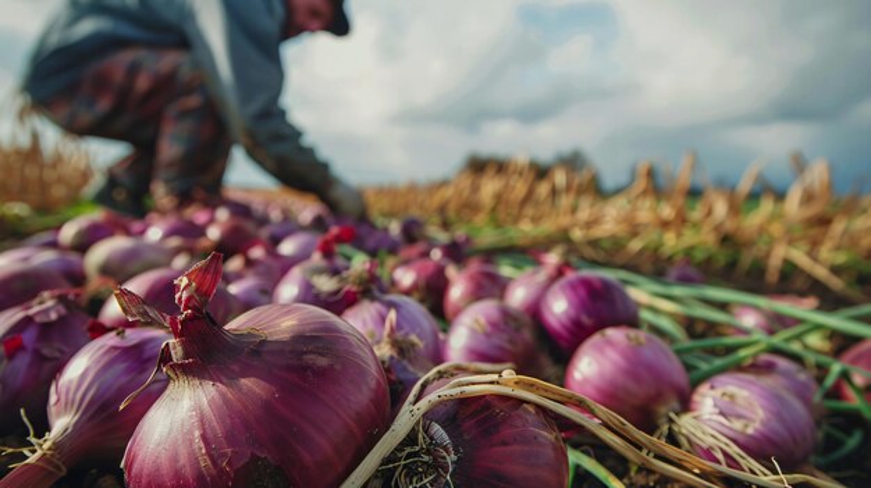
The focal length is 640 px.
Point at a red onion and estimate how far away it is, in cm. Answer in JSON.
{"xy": [163, 299], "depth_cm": 35.2}
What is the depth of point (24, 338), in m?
0.297
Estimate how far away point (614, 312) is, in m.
0.372
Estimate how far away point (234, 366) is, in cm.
20.8
